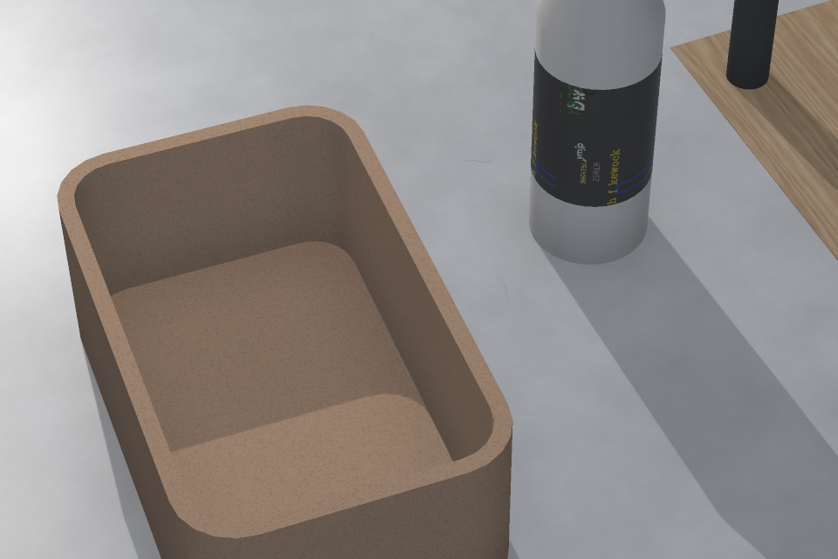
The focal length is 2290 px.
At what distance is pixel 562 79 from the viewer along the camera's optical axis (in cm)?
106.3

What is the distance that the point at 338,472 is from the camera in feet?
3.43

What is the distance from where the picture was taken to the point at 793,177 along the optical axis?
1184 millimetres

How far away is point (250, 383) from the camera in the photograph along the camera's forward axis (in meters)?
1.08

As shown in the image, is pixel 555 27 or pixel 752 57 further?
pixel 752 57

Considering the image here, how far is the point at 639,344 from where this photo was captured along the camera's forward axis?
1.10m

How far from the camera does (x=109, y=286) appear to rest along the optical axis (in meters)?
1.12

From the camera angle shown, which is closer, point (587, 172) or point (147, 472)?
point (147, 472)

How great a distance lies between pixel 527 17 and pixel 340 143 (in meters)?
0.22

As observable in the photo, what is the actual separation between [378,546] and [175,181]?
0.23 metres

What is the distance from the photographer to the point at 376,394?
1.08m

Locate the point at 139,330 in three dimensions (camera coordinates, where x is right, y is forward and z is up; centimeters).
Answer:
(-13.5, 111.0, -2.5)

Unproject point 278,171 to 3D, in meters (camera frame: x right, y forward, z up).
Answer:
(-0.068, 1.111, 0.052)

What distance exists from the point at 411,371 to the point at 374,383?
0.02m

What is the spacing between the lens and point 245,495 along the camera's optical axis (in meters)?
1.04

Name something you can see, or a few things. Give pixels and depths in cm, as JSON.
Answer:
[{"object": "bin", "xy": [283, 349], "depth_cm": 110.0}]

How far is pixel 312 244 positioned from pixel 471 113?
0.13 m

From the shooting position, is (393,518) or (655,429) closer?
(393,518)
